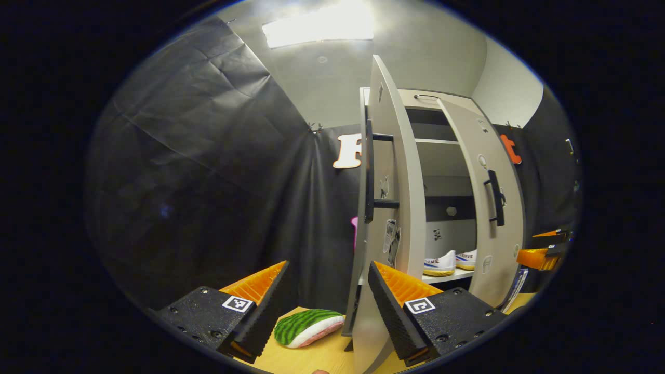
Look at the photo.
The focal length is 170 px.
> Please tell me whether the cabinet shelf at [447, 277] or the point at [194, 146] is farther from the camera. Tell me briefly.
That's the point at [194, 146].
> Checking: how far is the point at [289, 151] from the cabinet shelf at [447, 277]? Tell me briefly.
I'd say 41.8 in.
> Roughly how far is the point at [398, 277] from the point at [286, 109] in the actual scene? Tell me briefly.
I'd say 47.0 in.
> Let me know the depth of the point at [285, 204]. Tell me briefly.
37.8 in or so.
> What's the camera's distance to the point at [398, 277]? Tell me briefly.
The depth is 4.1 in.
> Can you tell how far the point at [289, 151] is from the camera? Tell me briefly.
It's roughly 40.0 in from the lens.
> What is the distance between the camera and the point at [408, 295]? Tell me briefly.
Roughly 3.0 in.
